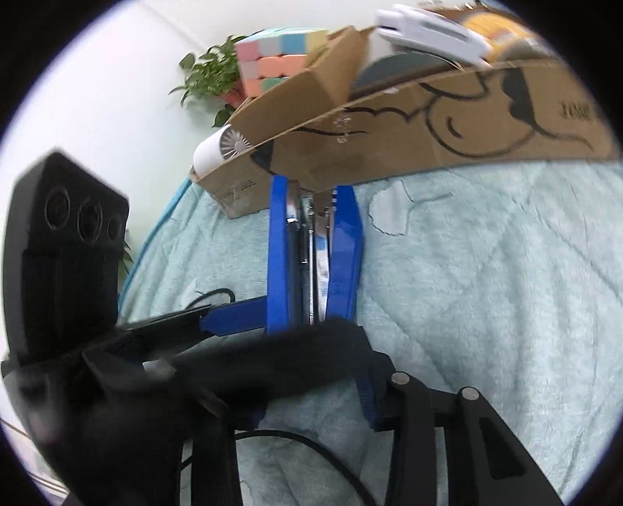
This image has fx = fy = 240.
1. Range to the spot at pixel (x=475, y=221)? Roughly is fine.
about 115 millimeters
2. Range to the blanket at pixel (x=486, y=292)? Roughly is fine.
about 95 millimeters
3. Range to the potted plant at pixel (x=206, y=78)? Roughly is fine.
about 601 millimeters
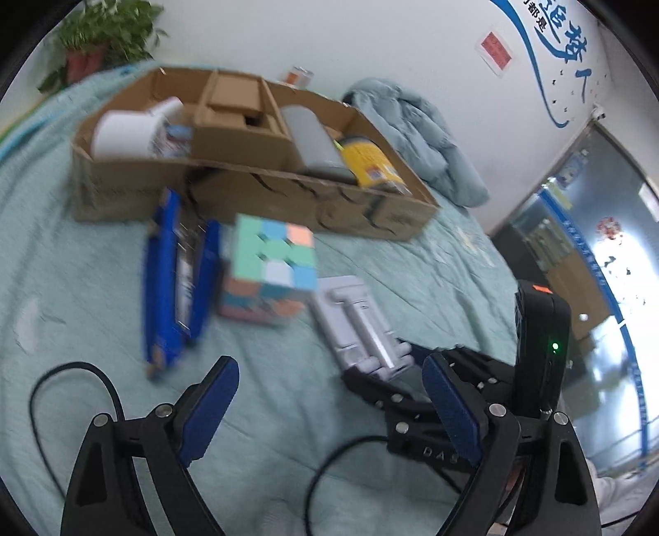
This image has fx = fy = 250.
4. Range to the smooth grey cylinder at pixel (x=311, y=142)? Roughly is fine.
about 241 millimeters
5. Range to the spot at pixel (x=347, y=210)? Roughly is fine.
about 270 millimeters
6. Range to the spot at pixel (x=211, y=392)? Roughly is fine.
about 81 millimeters
